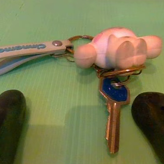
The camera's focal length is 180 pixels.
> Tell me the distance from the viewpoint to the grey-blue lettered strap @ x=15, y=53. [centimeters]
11.6 centimeters.
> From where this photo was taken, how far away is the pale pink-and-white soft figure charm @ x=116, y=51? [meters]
0.095 meters.
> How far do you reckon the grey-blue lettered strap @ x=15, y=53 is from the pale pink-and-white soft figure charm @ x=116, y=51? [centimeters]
6.4 centimeters.
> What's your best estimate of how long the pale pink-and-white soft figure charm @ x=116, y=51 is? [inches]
2.1 inches.
